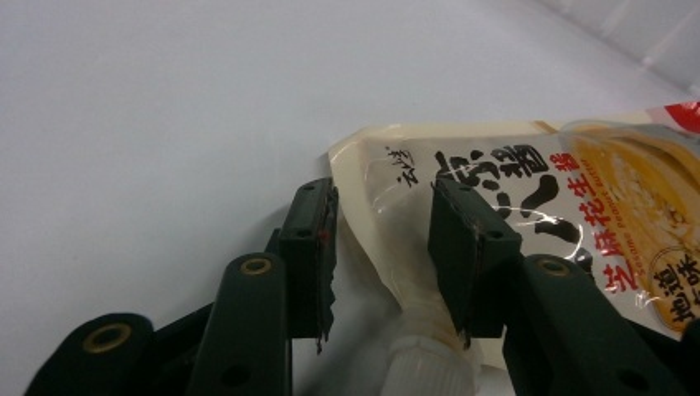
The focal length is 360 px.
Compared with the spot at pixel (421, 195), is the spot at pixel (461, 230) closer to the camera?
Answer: yep
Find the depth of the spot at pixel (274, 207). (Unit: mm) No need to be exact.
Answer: 115 millimetres
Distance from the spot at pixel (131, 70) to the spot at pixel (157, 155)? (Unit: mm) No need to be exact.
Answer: 44 millimetres
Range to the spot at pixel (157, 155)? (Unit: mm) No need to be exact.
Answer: 118 millimetres
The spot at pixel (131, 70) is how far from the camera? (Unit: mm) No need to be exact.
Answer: 136 millimetres
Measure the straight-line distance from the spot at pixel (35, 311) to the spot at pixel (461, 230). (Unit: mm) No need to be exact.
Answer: 106 millimetres
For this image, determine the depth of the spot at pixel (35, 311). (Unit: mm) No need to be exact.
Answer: 90 millimetres
